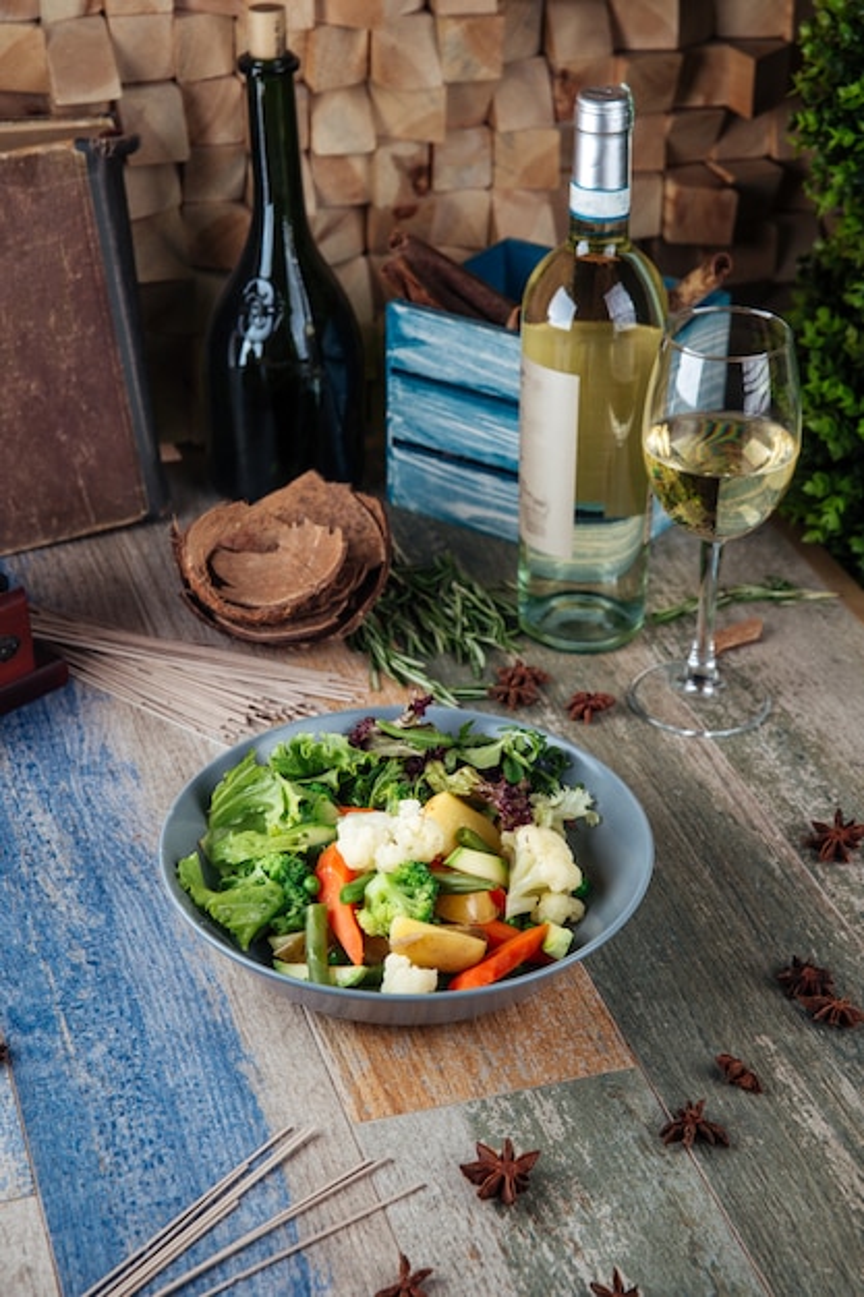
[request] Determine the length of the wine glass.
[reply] approx. 0.2 meters
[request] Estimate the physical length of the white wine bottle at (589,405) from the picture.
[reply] approx. 0.3 meters
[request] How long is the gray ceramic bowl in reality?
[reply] approx. 0.2 meters
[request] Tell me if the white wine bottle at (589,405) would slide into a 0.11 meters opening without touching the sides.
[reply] yes
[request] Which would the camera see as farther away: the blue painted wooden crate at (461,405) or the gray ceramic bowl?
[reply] the blue painted wooden crate
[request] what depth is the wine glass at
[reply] approx. 1.2 meters
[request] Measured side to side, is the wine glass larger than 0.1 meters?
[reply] no
